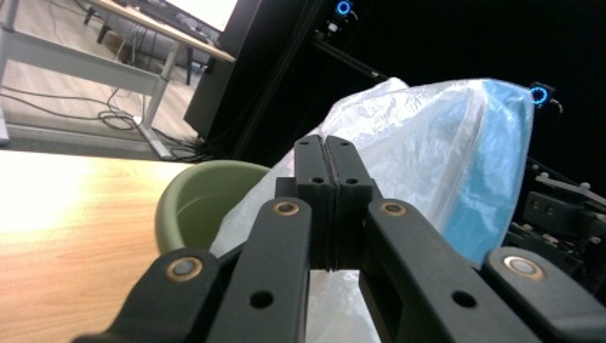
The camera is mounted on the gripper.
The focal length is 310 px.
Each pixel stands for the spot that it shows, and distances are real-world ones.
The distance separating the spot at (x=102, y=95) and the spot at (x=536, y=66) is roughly 249.2 centimetres.
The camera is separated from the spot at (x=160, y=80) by 193.2 centimetres.
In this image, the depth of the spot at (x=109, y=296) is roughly 32.4 centimetres.
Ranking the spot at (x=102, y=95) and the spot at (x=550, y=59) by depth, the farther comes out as the spot at (x=102, y=95).
